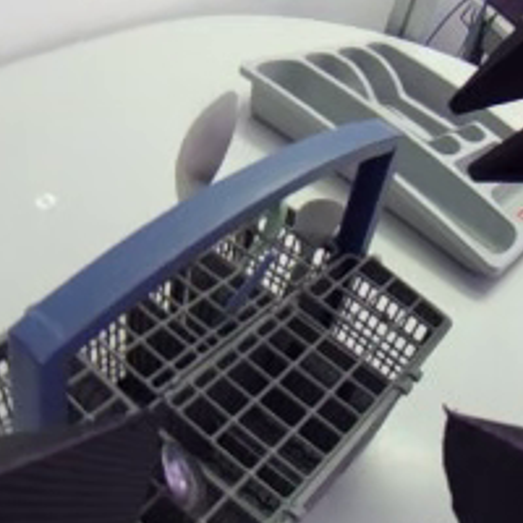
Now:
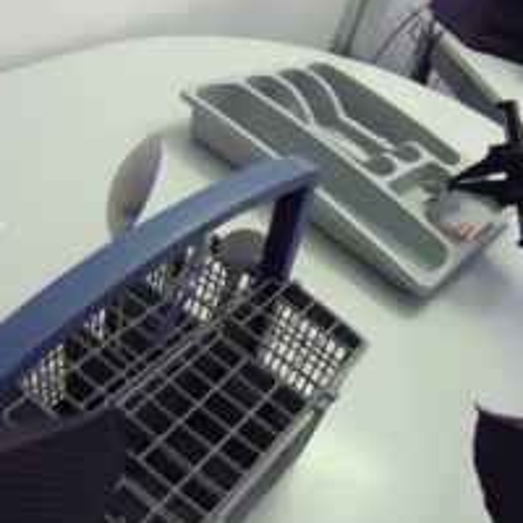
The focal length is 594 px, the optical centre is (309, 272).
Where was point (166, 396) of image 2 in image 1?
[240, 373]
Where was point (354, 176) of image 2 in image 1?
[420, 154]
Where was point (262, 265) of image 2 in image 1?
[340, 238]
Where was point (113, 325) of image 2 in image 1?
[181, 296]
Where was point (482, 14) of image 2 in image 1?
out of view
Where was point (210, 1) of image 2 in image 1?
out of view
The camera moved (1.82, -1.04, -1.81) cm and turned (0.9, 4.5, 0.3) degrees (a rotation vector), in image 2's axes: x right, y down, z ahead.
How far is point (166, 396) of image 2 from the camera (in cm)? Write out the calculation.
Same point in image 1: (240, 373)
Lens distortion: too large to triangulate
Depth by eye ≈ 28.4 cm
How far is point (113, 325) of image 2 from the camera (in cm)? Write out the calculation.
Same point in image 1: (181, 296)
Lens distortion: too large to triangulate
Depth by eye ≈ 31.2 cm
